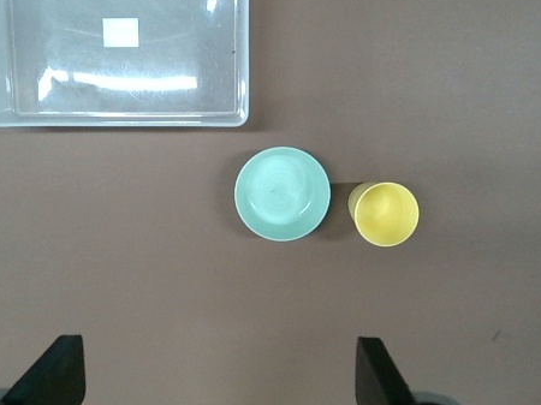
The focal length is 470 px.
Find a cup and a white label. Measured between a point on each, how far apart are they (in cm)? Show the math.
Cup: at (382, 207), depth ≈ 58.2 cm
White label: at (120, 30), depth ≈ 59.4 cm
Difference in the image plane ≈ 40.1 cm
Depth difference = 59.4 − 58.2 = 1.2 cm
Total distance = √(difference in the image plane² + depth difference²) = √(40.1² + 1.2²) = 40.1 cm
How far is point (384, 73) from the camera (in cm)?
60.4
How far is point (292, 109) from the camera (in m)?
0.61
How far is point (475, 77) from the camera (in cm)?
60.5
